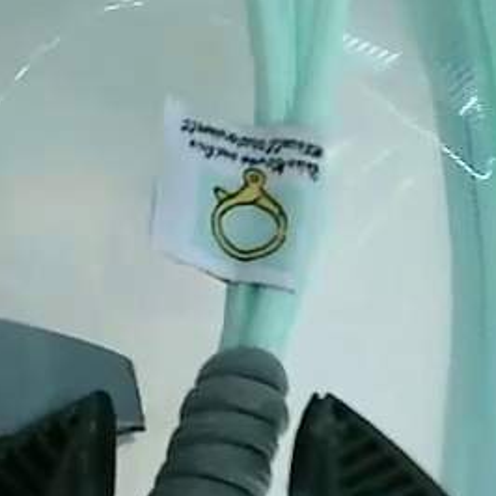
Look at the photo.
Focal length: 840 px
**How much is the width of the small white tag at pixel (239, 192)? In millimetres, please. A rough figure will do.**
about 30 millimetres

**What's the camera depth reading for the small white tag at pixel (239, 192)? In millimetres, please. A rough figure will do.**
about 148 millimetres

